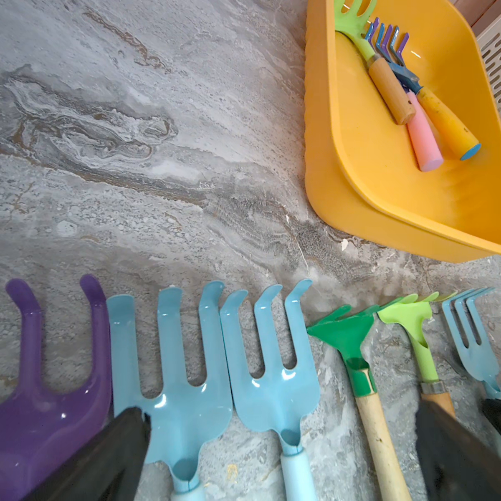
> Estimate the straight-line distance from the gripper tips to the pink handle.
344 millimeters.
